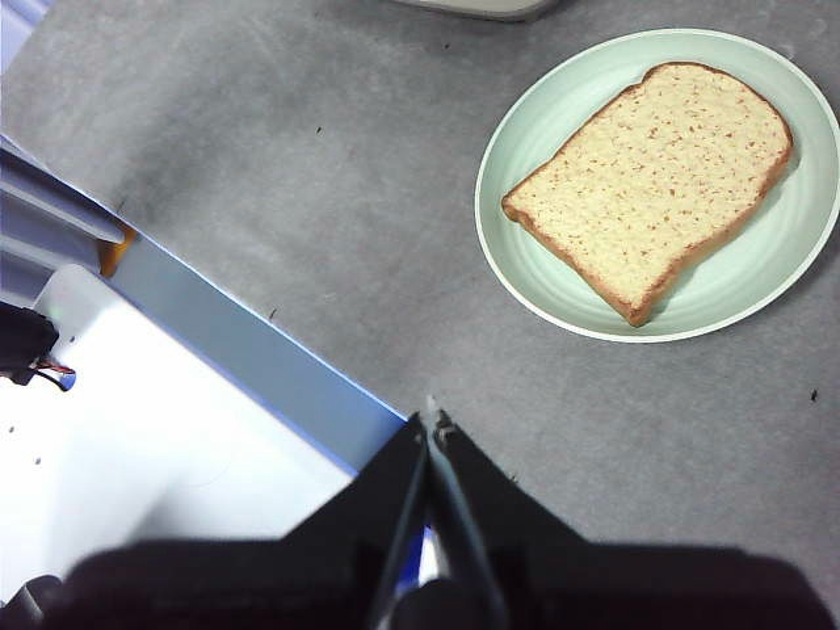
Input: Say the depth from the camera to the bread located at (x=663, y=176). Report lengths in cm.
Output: 34.0
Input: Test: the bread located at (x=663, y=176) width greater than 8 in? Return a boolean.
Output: False
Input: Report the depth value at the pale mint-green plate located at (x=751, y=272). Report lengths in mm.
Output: 319
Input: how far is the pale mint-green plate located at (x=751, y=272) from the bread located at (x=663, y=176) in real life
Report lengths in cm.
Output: 7.2
